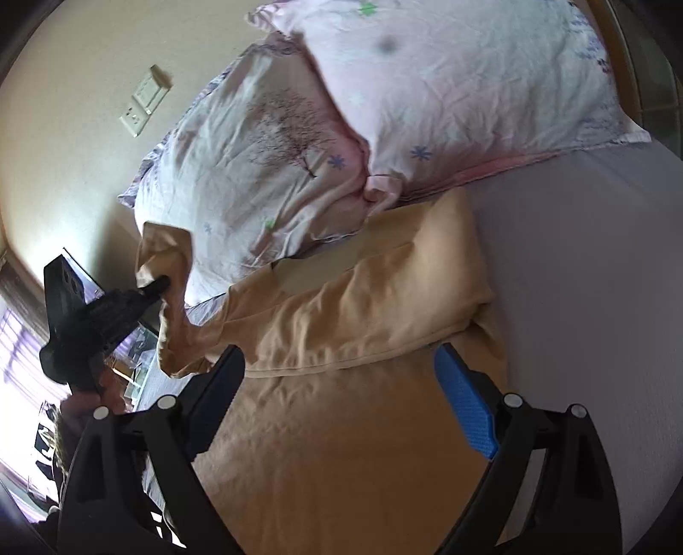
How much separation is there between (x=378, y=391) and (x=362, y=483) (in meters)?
0.076

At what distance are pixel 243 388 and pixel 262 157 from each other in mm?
303

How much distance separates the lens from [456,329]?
17.8 centimetres

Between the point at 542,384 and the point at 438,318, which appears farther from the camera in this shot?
the point at 438,318

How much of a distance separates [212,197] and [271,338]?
0.759 ft

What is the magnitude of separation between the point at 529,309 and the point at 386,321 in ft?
0.418

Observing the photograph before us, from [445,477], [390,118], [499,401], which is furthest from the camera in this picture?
[390,118]

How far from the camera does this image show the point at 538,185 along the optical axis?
9.00 inches

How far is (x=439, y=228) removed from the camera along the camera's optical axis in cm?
23.6

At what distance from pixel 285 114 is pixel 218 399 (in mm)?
342

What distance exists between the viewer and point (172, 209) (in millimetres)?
388

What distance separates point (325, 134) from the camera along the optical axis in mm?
321

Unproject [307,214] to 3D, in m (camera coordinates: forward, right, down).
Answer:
(0.360, -0.045, -0.090)

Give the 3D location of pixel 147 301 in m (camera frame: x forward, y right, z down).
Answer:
(0.229, -0.209, 0.024)

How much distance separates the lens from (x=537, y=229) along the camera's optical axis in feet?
0.659

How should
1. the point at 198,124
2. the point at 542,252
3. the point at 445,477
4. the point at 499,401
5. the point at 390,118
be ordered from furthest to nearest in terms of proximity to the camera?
the point at 198,124 > the point at 390,118 > the point at 542,252 > the point at 445,477 > the point at 499,401

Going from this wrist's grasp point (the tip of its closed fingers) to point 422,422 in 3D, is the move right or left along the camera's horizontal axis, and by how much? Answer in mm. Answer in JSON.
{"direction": "right", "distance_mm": 57}

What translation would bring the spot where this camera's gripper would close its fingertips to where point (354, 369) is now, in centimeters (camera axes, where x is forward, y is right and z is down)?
(9.3, 1.2, 4.2)

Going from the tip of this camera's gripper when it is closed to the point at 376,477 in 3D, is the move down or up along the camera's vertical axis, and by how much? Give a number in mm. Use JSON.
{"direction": "down", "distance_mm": 103}

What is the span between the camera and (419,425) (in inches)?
6.19

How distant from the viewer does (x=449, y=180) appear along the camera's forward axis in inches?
12.43

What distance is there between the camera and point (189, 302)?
0.560m

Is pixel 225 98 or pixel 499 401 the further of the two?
pixel 225 98

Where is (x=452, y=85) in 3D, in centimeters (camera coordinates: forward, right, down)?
(20.2, 11.9, -20.4)

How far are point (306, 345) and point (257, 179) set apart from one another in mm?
238

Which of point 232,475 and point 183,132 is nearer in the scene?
point 232,475

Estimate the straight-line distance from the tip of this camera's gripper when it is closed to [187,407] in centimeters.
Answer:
8.0
